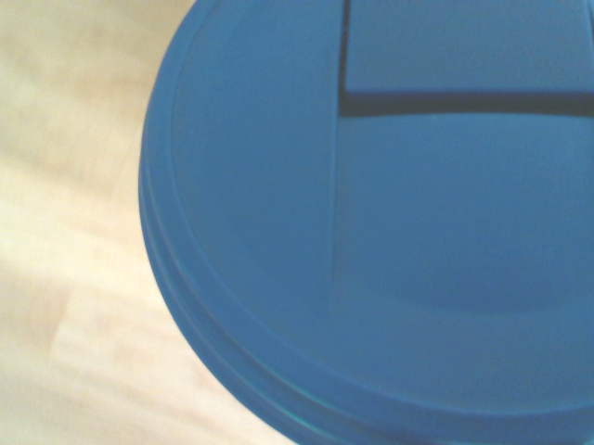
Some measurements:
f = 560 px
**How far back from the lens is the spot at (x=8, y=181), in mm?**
~363 mm

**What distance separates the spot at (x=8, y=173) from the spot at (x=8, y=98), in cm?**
~4.9 cm

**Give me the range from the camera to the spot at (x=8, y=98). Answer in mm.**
~367 mm

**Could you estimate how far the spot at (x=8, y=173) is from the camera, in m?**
~0.364 m

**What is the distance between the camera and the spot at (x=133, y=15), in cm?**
~38.3 cm

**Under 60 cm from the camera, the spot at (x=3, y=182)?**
yes

